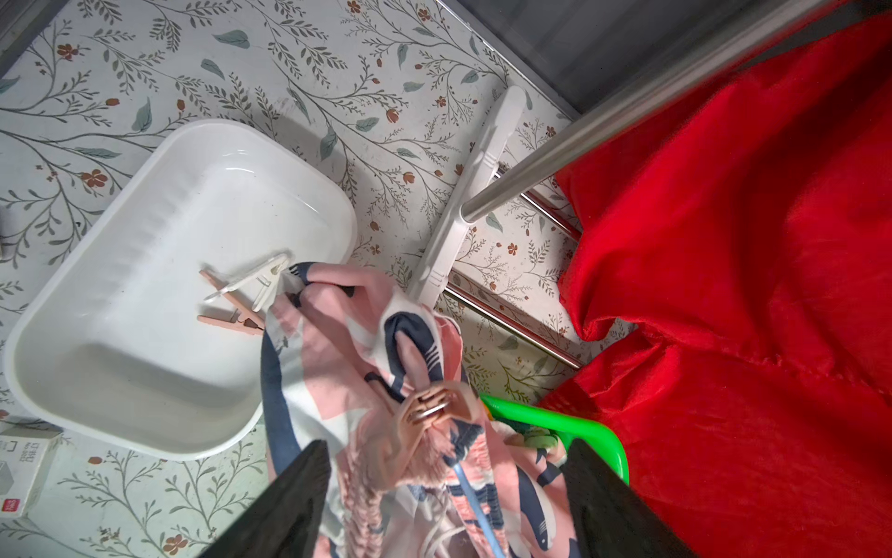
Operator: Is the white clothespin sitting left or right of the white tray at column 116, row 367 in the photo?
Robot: right
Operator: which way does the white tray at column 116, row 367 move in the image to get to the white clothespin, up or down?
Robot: up
